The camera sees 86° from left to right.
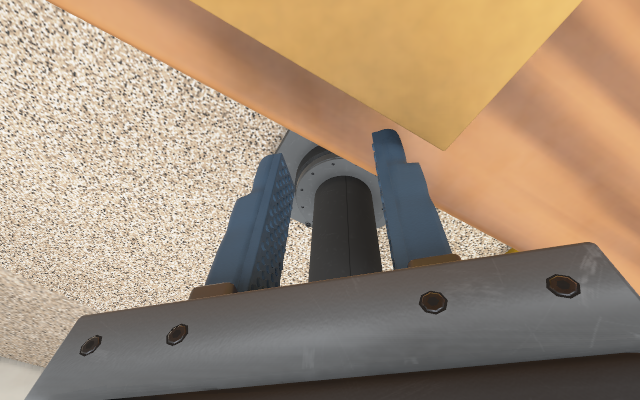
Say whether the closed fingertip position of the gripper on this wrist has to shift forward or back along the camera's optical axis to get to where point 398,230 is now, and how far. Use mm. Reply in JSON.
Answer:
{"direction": "back", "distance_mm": 58}

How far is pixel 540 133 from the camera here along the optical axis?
0.186m

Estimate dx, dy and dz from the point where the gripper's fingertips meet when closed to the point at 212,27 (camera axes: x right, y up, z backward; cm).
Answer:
(-5.4, 6.2, -0.6)

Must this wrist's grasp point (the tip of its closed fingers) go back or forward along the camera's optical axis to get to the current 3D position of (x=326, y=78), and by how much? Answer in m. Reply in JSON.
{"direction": "back", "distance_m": 0.046}

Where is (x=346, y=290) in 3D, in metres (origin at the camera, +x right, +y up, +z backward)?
(0.005, -0.018, -0.067)

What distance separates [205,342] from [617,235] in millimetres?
272

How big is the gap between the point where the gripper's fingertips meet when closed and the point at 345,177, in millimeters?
814

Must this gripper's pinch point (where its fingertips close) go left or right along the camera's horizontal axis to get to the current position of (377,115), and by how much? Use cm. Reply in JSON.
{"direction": "right", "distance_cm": 2.5}

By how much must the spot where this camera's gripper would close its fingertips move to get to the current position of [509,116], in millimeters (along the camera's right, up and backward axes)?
(94, 27, -27)

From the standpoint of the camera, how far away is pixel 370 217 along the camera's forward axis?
0.871 metres

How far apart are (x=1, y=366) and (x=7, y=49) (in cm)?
192.0

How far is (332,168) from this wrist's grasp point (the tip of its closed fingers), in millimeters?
808

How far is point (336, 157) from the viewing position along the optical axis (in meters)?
0.944

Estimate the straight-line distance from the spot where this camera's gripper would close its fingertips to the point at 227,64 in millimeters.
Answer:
72

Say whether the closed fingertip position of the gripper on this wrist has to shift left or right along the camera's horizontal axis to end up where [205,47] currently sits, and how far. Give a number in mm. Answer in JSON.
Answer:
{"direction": "left", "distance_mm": 60}

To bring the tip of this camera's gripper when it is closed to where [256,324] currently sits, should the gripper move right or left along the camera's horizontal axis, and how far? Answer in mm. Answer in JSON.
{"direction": "left", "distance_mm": 17}

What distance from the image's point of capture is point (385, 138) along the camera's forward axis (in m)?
0.135

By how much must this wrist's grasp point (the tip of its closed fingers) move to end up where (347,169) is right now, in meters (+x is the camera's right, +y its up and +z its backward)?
(0.071, 0.067, -0.805)

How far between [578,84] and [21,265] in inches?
76.30

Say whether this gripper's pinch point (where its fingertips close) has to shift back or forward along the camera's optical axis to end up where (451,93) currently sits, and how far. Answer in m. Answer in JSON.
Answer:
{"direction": "back", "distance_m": 0.044}
